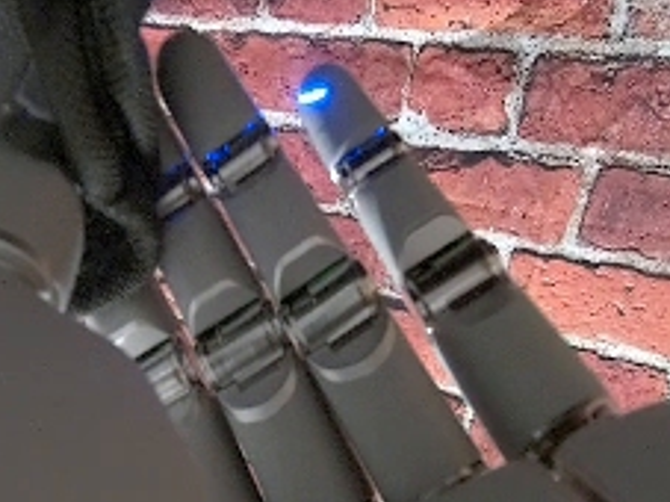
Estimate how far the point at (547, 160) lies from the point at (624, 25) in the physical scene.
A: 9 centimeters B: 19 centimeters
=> A
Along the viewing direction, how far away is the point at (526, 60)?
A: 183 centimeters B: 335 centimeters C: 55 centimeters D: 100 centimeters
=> C
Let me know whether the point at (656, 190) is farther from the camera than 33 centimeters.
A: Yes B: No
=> A
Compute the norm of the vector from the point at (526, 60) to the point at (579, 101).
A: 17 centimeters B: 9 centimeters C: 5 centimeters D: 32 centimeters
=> C
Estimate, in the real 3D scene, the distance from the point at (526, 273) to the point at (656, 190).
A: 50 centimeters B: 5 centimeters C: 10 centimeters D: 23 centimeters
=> C
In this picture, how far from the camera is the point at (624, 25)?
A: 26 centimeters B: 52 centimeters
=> B
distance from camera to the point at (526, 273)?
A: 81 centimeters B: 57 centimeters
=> B
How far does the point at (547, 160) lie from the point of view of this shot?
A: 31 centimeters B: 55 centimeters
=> B
